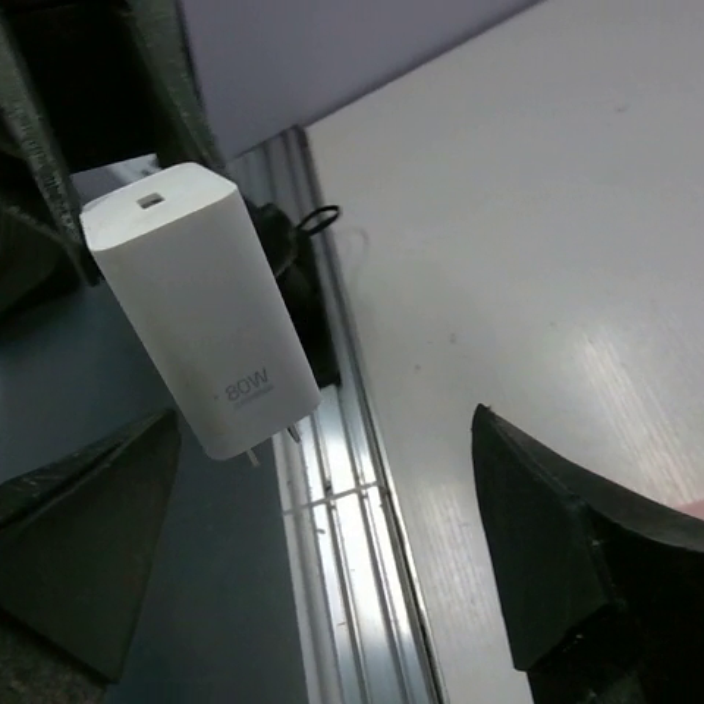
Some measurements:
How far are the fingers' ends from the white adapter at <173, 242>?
5.9 centimeters.
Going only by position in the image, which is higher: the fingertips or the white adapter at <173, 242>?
The white adapter at <173, 242>.
